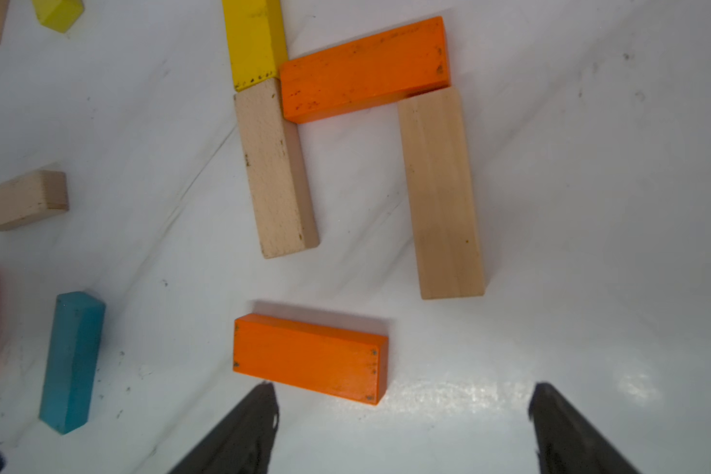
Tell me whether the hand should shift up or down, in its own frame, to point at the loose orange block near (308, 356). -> down
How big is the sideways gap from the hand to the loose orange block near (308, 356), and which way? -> 4.9 centimeters left
